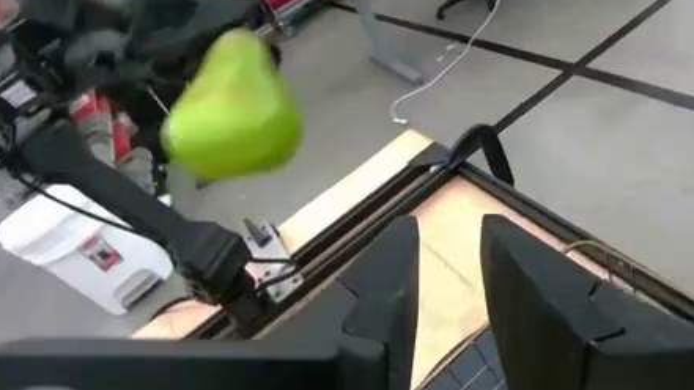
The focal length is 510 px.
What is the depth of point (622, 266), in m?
0.54
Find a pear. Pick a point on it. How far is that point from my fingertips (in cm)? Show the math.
Where the fingertips would meet: pixel (447, 234), depth ≈ 10.9 cm
Pear: pixel (232, 117), depth ≈ 27.6 cm
Ahead = object depth − fingertip depth = 27.6 − 10.9 = 16.7 cm
Right of the fingertips ≈ -10.1 cm
Down from the fingertips ≈ -3.5 cm
Total distance = √(ahead² + right² + down²) = √(16.7² + (-10.1)² + (-3.5)²) = 19.8 cm
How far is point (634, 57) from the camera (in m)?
2.21
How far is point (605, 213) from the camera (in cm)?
166.4
